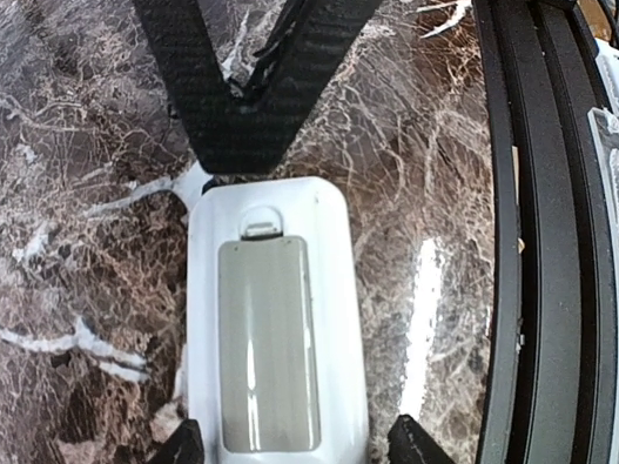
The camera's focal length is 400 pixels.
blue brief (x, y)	Not in the image.
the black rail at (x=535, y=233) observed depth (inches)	5.3
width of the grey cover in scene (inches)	0.9
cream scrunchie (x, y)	Not in view.
